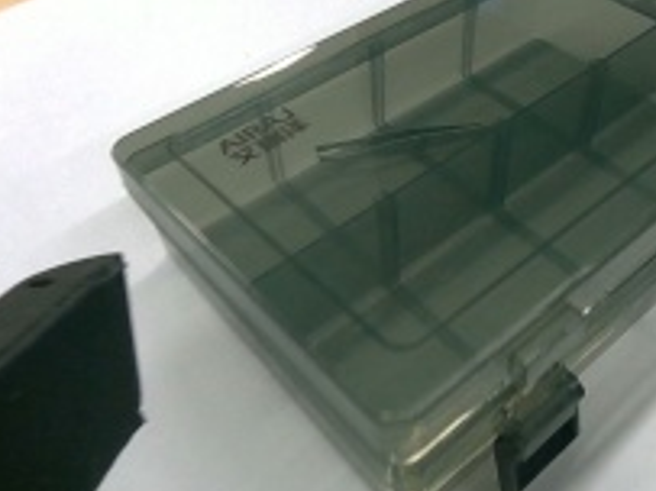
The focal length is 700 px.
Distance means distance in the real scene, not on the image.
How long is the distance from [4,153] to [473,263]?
0.825ft

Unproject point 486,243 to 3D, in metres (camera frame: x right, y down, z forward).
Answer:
(0.056, -0.001, 0.240)

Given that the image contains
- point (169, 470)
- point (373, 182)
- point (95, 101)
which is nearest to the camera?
point (169, 470)

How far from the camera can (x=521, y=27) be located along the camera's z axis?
0.945 ft

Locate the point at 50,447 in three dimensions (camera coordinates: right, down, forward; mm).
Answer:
(-28, 21, 76)

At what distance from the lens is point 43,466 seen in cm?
7.5

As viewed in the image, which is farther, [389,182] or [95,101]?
[95,101]

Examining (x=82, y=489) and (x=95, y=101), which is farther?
(x=95, y=101)

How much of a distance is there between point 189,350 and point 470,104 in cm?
14.3

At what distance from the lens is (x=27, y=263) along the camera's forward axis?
30.6 centimetres

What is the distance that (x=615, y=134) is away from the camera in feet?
0.842

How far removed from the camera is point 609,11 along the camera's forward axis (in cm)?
27.5

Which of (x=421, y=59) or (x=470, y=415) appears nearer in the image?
(x=470, y=415)

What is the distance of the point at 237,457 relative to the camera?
0.219m

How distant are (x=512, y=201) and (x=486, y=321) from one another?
0.053 m

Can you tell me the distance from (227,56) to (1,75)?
144 mm

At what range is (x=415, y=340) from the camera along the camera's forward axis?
8.69 inches

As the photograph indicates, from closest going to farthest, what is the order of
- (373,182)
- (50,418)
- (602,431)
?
(50,418) < (602,431) < (373,182)

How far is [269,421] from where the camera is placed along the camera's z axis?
224mm

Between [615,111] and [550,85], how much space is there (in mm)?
29

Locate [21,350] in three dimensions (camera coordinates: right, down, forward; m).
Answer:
(-0.029, 0.010, 0.072)

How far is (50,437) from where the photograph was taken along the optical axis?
0.076 metres

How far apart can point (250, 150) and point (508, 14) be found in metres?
0.123
